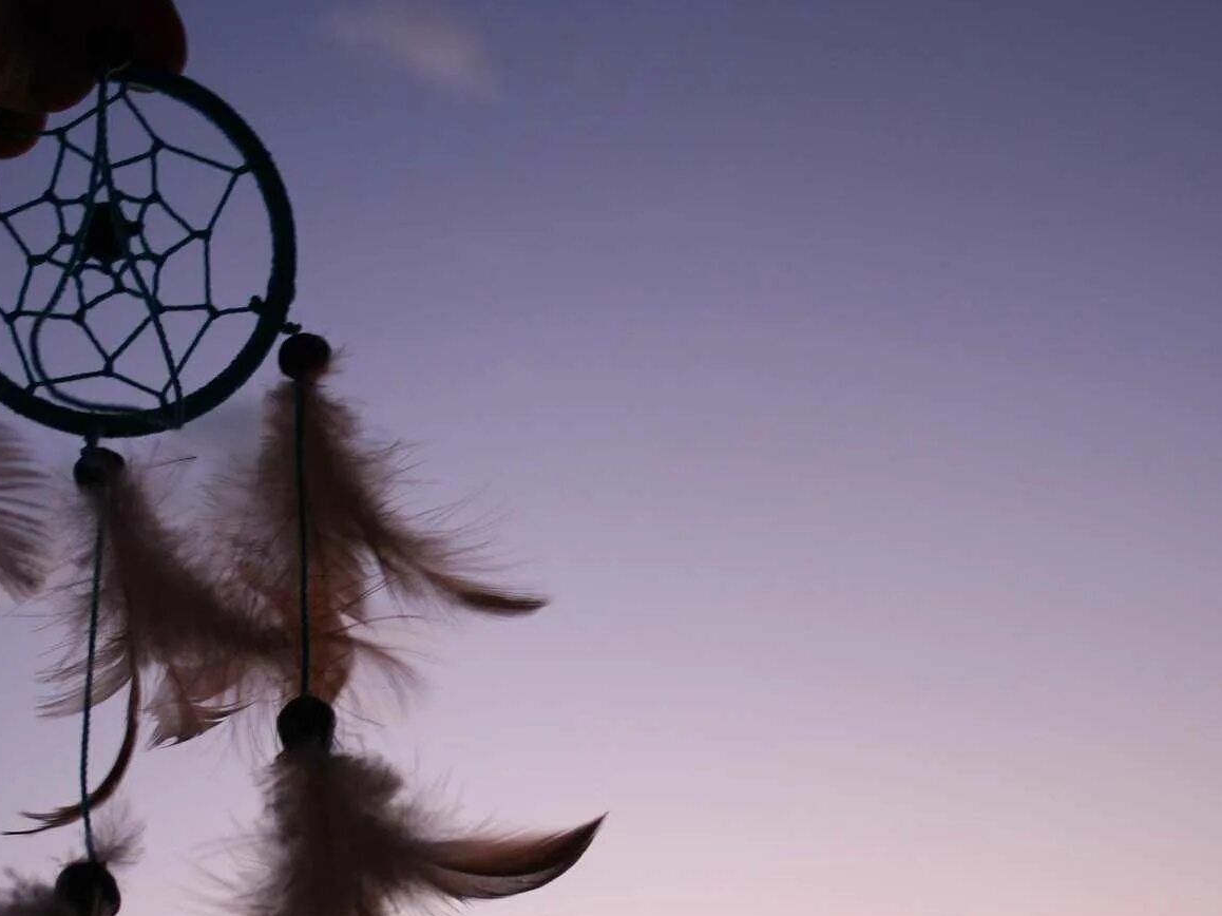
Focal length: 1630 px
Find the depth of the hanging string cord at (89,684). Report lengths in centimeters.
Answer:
Roughly 26.3 cm.
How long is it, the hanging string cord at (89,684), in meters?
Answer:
Around 0.070 m long.
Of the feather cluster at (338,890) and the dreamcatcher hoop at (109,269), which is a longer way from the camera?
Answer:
The dreamcatcher hoop is further away.
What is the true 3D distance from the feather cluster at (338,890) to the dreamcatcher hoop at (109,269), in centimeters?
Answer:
Approximately 12.2 cm.
